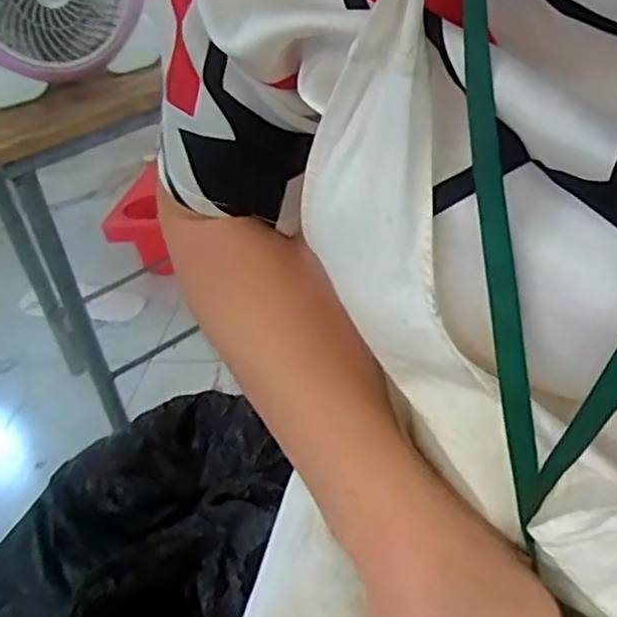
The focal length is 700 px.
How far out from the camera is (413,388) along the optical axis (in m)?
0.299

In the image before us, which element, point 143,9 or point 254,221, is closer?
point 254,221

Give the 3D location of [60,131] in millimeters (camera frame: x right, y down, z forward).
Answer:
(-282, -203, 798)

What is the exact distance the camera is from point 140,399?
116.7cm

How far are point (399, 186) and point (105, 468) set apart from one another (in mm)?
668

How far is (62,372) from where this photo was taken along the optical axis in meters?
1.283

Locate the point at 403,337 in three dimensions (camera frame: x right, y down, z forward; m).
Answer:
(0.035, 0.010, 0.257)

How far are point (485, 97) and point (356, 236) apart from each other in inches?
2.70

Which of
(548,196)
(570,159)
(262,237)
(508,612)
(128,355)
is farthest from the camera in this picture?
(128,355)

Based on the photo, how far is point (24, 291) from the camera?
4.771ft

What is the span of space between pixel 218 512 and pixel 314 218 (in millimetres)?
463

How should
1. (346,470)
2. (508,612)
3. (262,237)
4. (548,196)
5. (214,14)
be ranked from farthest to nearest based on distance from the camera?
(262,237) → (346,470) → (508,612) → (214,14) → (548,196)

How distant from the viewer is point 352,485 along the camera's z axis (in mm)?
295

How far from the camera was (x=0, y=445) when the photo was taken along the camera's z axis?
150.3 cm

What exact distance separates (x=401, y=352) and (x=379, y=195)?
3.02 inches

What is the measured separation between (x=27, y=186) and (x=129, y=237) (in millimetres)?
604

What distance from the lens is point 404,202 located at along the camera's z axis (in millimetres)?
213

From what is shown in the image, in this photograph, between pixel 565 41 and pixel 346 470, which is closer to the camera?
pixel 565 41

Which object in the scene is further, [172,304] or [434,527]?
[172,304]

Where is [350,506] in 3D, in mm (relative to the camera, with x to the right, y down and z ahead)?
(18, 81, 299)

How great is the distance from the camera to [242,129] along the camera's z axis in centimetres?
31.0

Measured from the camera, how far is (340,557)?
1.227 ft

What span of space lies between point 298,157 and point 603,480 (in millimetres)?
183
